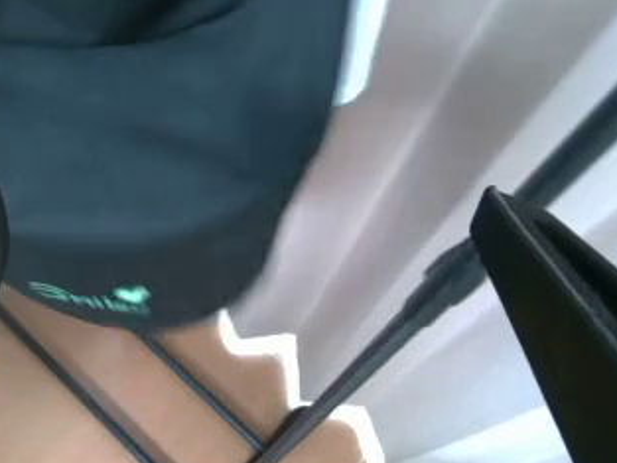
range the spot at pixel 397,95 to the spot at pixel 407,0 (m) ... 0.13
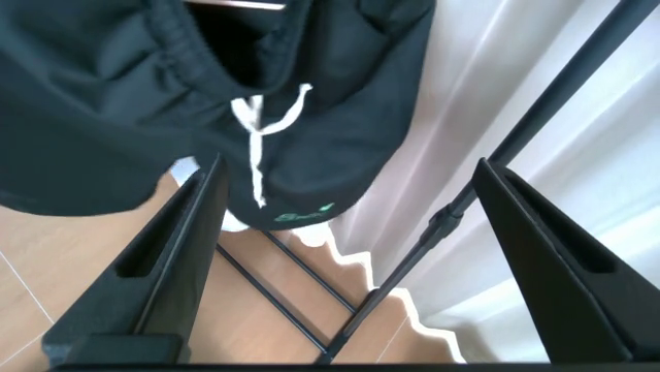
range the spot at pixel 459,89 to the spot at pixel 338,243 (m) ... 0.75
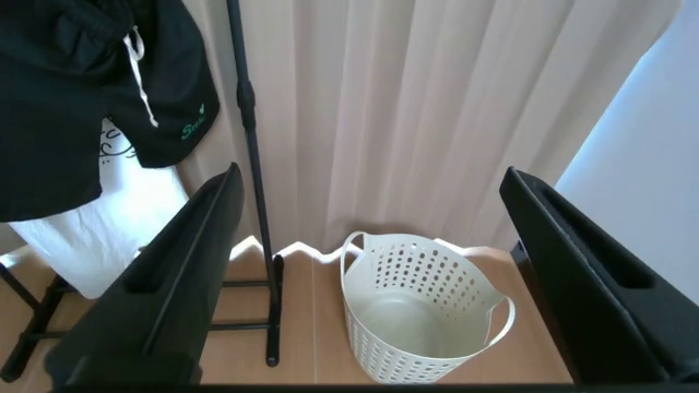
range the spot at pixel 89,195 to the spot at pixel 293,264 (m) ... 0.83
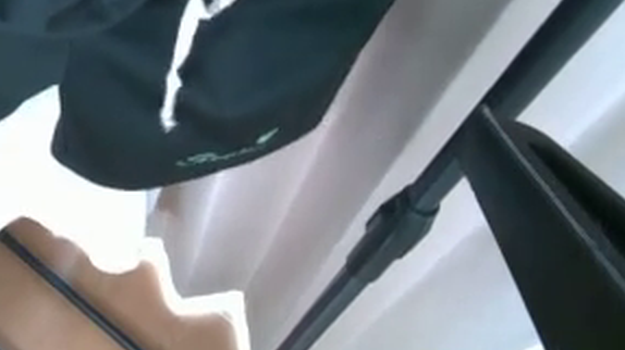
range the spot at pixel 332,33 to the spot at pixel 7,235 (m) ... 0.87
